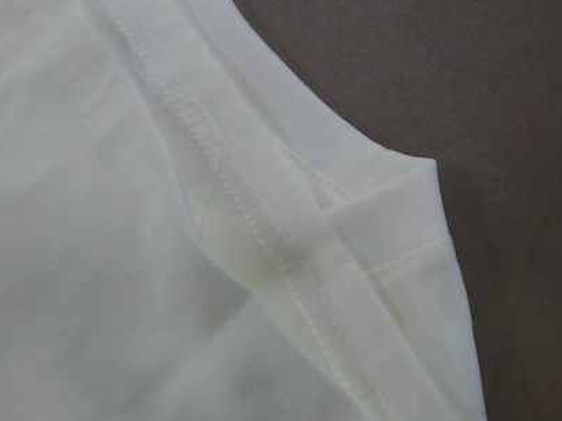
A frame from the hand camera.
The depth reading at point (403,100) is 18.5 cm.
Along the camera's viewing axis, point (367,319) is 16.6 cm out.
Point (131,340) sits 17.7 cm from the camera.
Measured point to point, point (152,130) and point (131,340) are 6.1 cm apart.
